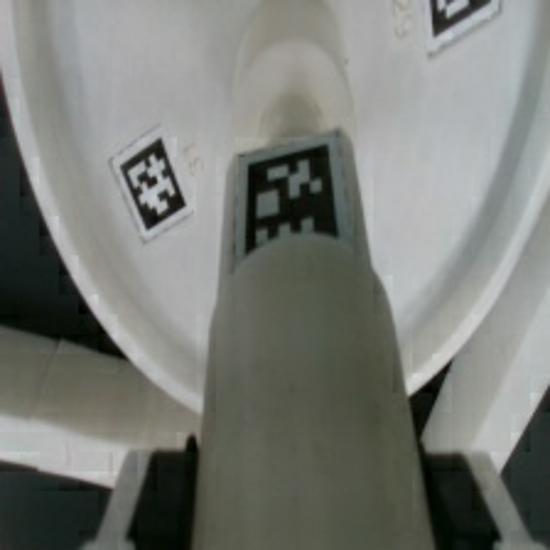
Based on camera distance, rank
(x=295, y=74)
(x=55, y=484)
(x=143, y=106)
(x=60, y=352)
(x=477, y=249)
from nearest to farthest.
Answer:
(x=295, y=74), (x=143, y=106), (x=477, y=249), (x=60, y=352), (x=55, y=484)

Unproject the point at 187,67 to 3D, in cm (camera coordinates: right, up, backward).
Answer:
(-3.3, 4.2, -14.3)

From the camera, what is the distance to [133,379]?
0.195 metres

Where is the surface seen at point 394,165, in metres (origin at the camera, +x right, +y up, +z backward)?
(0.047, 0.024, -0.159)

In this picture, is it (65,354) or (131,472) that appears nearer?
(131,472)

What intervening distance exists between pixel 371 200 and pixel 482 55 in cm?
5.0

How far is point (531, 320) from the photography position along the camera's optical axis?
159 millimetres

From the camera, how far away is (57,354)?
192mm

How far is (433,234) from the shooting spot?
6.73 inches

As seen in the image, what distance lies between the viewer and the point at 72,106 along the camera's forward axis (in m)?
0.148

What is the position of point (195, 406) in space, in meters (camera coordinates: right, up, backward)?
(-0.041, -0.038, -0.191)

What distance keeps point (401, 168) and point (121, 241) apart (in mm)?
120

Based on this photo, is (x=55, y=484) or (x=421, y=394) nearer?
(x=421, y=394)

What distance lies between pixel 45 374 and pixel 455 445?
0.201 m

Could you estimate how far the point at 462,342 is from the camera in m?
0.175

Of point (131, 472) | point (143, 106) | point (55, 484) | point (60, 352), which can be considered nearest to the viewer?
point (131, 472)

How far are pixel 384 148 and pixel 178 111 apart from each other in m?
0.082

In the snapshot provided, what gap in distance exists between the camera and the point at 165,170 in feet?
0.518

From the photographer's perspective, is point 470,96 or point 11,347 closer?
point 470,96

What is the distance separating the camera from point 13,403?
6.99 inches

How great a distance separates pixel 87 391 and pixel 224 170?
3.73 inches

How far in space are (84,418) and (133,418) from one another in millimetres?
22

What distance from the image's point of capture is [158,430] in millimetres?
188
